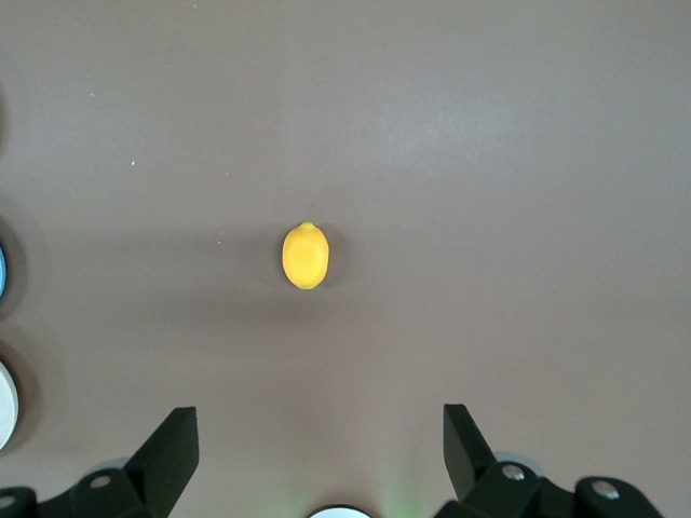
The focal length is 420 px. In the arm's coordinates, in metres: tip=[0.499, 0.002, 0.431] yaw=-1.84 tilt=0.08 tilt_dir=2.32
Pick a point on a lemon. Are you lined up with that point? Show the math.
Lemon: pixel (306, 245)
Spot straight below the gripper: (350, 245)
Offset right in the picture ~ -0.056 m
Offset up in the picture ~ 0.008 m
Picture right, in the arm's axes = (cos(yaw), sin(yaw)) = (cos(-1.84), sin(-1.84)) = (-0.266, -0.964)
Picture up, in the arm's axes = (-sin(yaw), cos(yaw)) = (0.964, -0.266)
Move = offset right * picture right + offset up * picture up = -0.056 * (-0.266, -0.964) + 0.008 * (0.964, -0.266) = (0.023, 0.052) m
Goal = tip + move = (0.499, 0.002) + (0.023, 0.052) = (0.522, 0.054) m
Distance to move = sqrt(0.023**2 + 0.052**2) = 0.057 m
Lined up (within 0.02 m)? 0.057 >= 0.02, so no
